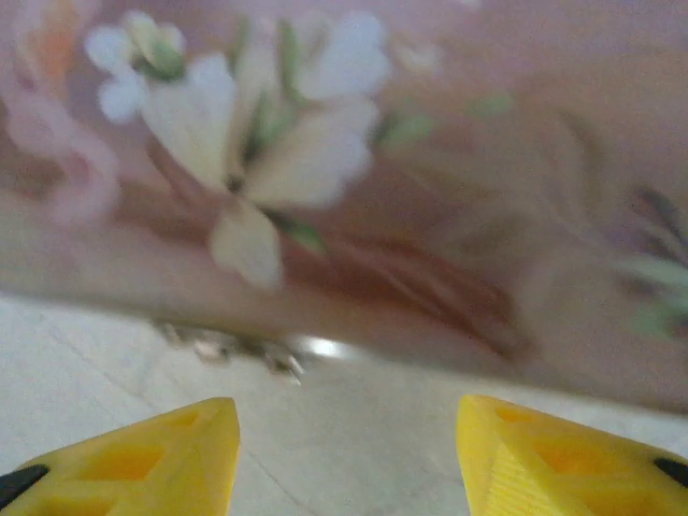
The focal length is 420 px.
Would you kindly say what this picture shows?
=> A blurry close-up shows a pinkish, flower-decorated object with a small metallic piece at its edge, above a pale surface with yellow gripper fingers in front.
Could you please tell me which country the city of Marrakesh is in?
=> Morocco
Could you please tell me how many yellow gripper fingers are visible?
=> Two
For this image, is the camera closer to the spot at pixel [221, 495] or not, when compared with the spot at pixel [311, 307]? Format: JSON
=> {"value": true}
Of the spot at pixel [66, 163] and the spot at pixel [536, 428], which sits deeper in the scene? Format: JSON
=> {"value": "spot at pixel [66, 163]"}
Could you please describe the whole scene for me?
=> A glossy pinkish-brown object printed with pale flowers and green leaves fills the upper part of the view, with a small metallic piece along its lower edge. Beneath it is a pale surface with faint lines. Yellow gripper fingers reach in from the bottom corners, and the image is somewhat blurry.
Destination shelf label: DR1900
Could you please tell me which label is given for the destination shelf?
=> The destination shelf label is DR1900.
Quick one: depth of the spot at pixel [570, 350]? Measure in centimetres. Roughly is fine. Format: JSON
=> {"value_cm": 12}
